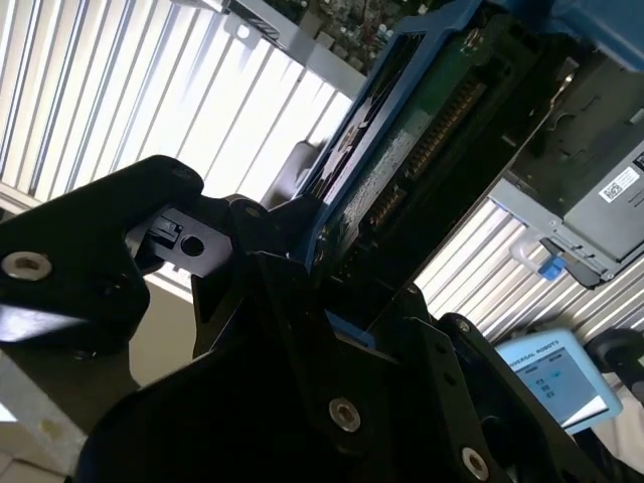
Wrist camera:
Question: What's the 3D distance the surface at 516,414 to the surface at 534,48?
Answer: 8.7 cm.

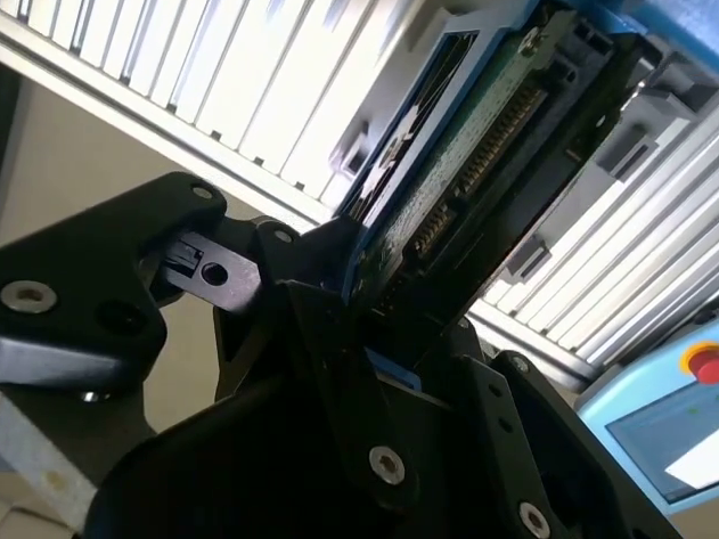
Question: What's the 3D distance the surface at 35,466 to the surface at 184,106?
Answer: 36.3 cm.

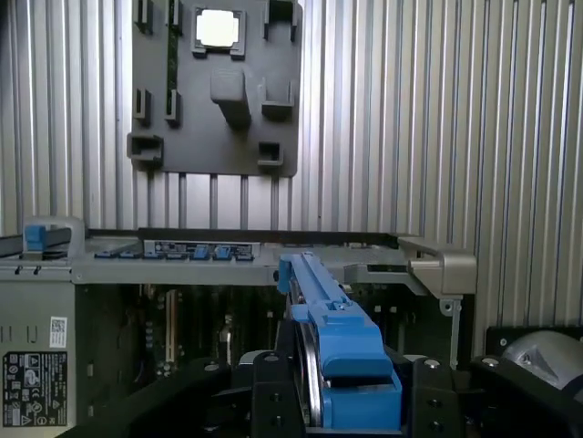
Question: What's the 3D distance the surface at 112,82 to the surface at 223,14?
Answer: 16.1 cm.

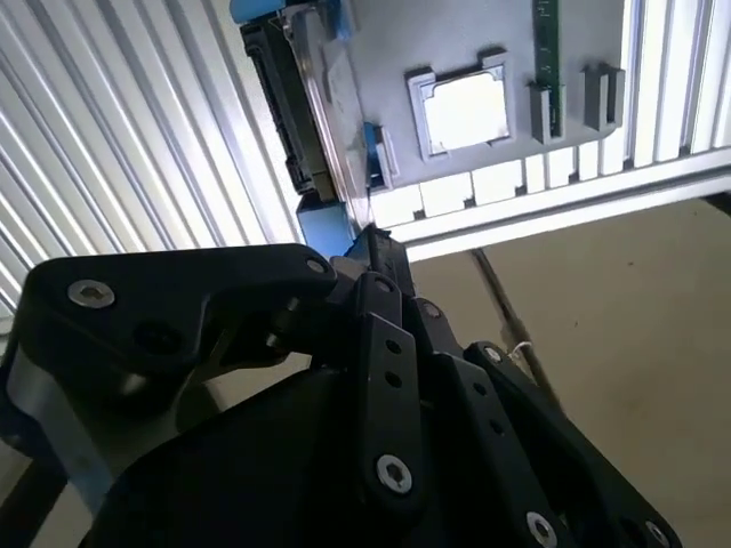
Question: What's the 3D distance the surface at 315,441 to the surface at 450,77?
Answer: 27.0 cm.

